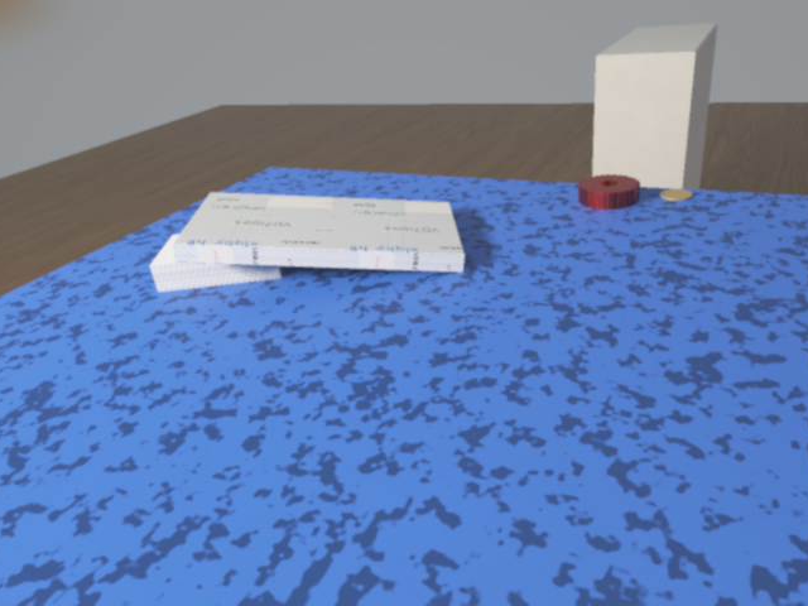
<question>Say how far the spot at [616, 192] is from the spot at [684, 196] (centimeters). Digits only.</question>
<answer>6.1</answer>
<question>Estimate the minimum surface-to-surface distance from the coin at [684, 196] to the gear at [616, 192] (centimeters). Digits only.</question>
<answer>1.8</answer>
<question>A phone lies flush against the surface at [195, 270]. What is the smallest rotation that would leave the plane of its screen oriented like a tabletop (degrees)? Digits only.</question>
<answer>90</answer>
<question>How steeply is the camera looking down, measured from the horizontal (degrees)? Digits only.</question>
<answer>28</answer>
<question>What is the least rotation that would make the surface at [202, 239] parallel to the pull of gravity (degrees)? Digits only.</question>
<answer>81</answer>
